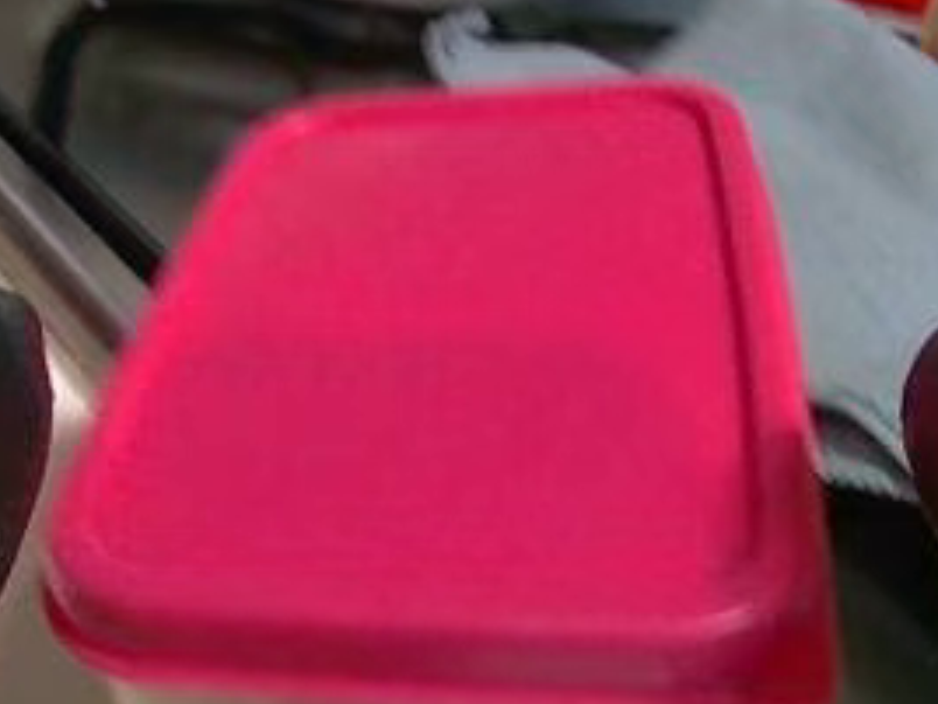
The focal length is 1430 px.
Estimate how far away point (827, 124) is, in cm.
34.4
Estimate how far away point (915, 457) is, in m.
0.101
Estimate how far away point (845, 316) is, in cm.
25.1
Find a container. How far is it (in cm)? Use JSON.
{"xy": [449, 537], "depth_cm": 11.2}
